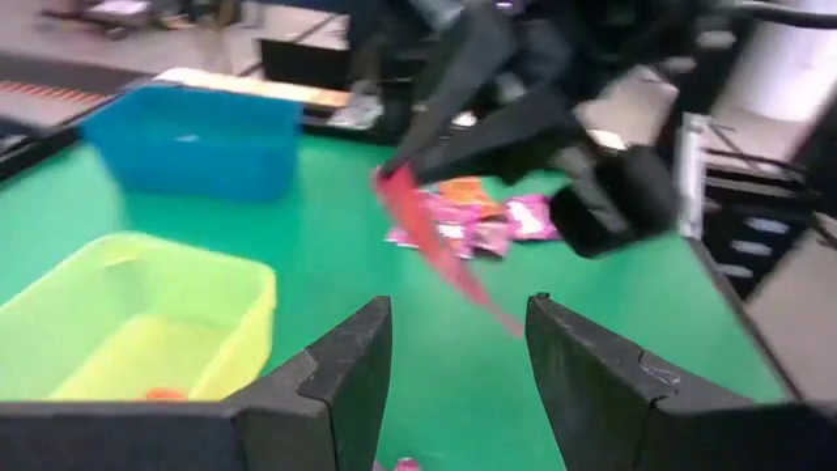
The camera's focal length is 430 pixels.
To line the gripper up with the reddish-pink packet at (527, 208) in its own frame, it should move 10.7cm to the right and 7.4cm down.
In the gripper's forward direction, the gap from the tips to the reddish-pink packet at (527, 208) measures 36.3cm.
